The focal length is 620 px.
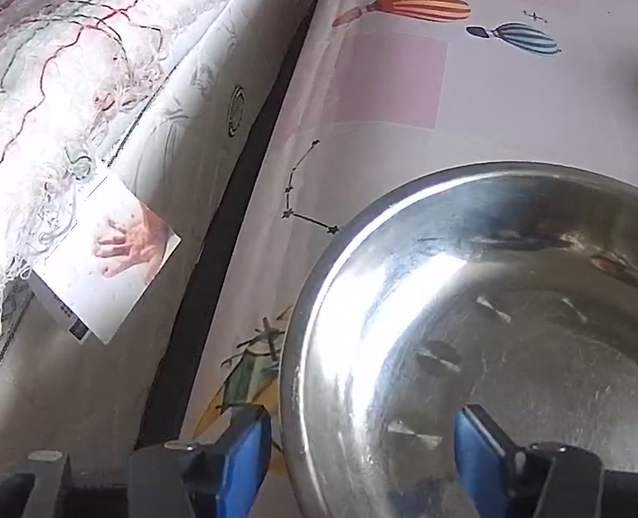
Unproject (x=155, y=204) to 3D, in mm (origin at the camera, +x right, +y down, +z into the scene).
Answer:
(-90, -30, 331)

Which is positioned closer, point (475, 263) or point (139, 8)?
point (475, 263)

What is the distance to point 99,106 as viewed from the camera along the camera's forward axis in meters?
0.19

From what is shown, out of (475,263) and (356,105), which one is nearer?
(475,263)

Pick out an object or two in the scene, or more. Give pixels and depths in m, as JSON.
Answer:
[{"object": "pink table", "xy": [401, 84], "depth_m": 0.302}, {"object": "wide round steel pan", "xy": [556, 373], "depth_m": 0.182}]

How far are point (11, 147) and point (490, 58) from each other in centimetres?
26.5

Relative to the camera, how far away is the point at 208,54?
14.91 inches

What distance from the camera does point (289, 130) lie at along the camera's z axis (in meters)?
0.30

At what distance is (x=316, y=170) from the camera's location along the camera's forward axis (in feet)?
0.87

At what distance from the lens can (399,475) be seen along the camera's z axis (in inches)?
6.17

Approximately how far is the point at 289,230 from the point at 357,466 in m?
0.12

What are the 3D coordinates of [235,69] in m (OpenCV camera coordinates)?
(-0.065, -0.145, 0.455)

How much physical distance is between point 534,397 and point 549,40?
269 millimetres

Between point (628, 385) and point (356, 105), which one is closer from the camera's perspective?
point (628, 385)

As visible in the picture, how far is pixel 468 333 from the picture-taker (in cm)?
18.7

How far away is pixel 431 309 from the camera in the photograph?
0.19 meters

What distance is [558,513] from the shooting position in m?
0.07

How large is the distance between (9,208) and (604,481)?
0.16 meters
